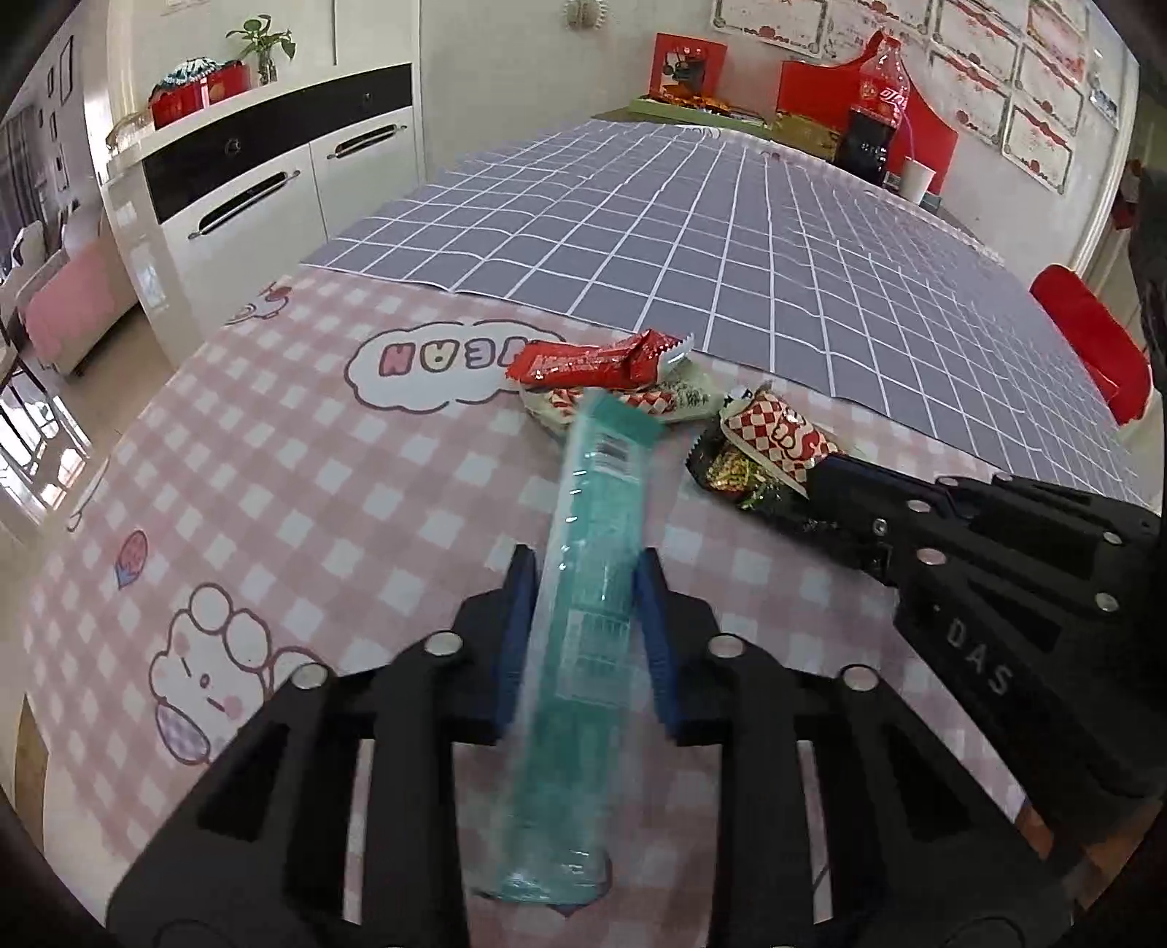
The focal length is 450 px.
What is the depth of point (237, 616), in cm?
10.4
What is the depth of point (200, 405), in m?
0.15
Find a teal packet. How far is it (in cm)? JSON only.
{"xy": [597, 521], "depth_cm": 12.6}
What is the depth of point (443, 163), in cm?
115.7
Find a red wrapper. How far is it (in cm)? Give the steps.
Position in the image: (642, 360)
Endpoints: (507, 373), (686, 354)
Span in pixels = sqrt((686 - 507)^2 + (373 - 354)^2) = 180 px
True span: about 6.9 cm
Distance from the camera = focal length * true span / span in pixels = 450 * 6.9 / 180 = 17.2 cm
